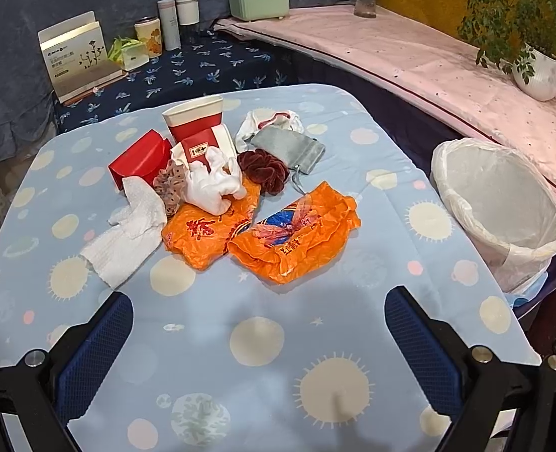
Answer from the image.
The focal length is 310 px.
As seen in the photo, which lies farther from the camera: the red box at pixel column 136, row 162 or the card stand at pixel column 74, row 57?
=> The card stand
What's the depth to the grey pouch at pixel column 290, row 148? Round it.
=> 0.44 m
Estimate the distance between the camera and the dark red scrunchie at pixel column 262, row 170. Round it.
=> 0.36 m
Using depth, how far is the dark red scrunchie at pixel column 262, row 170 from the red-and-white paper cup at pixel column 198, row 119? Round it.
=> 0.13 m
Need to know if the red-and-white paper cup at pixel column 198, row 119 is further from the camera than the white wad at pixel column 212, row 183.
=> Yes
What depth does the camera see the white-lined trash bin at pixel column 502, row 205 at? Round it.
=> 0.49 m
